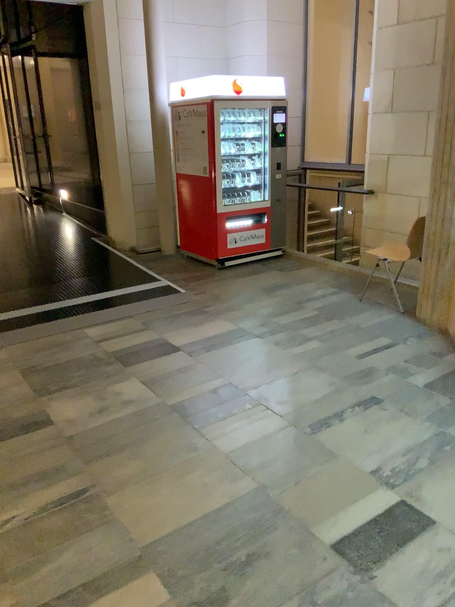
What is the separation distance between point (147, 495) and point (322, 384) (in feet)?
4.53

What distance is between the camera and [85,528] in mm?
2082

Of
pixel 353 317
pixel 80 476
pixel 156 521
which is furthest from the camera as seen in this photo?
pixel 353 317

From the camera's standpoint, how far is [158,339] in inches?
156

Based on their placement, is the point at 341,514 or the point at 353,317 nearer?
the point at 341,514

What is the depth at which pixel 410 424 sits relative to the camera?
8.92ft

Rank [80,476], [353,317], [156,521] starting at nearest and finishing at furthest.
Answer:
1. [156,521]
2. [80,476]
3. [353,317]

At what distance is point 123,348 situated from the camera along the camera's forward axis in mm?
3801

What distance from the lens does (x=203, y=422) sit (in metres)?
2.83

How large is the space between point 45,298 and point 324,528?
358cm

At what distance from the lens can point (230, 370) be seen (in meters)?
3.43

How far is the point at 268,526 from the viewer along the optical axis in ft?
6.77

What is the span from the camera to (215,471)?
2410 millimetres

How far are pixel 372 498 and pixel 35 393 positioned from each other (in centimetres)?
209

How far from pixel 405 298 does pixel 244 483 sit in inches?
112

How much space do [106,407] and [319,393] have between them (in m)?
1.29

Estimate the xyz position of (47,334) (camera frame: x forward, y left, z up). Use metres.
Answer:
(4.08, 1.45, -0.30)

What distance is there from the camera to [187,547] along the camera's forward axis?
6.46 ft

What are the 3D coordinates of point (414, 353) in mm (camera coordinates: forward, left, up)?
(3564, -1331, -399)

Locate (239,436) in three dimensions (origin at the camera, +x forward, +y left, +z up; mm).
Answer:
(2684, -68, -742)

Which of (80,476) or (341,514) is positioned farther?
(80,476)

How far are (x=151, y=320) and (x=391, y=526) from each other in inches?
108
